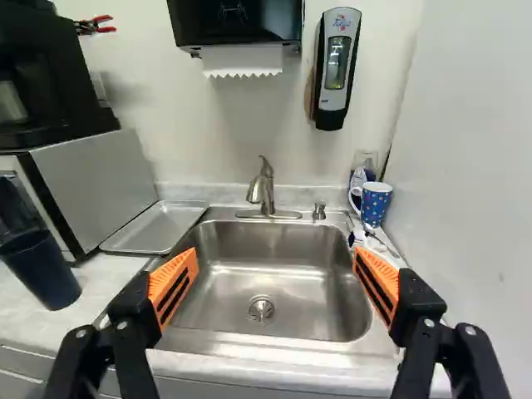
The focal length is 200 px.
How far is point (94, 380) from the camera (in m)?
0.095
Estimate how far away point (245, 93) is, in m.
0.690
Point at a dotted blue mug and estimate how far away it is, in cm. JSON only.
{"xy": [376, 193], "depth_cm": 63.1}
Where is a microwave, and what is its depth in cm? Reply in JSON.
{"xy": [80, 189], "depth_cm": 52.6}
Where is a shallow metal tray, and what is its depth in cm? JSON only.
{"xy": [155, 230], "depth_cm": 70.3}
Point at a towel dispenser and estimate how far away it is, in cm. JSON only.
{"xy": [202, 22], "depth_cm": 42.5}
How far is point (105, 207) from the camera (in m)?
0.607
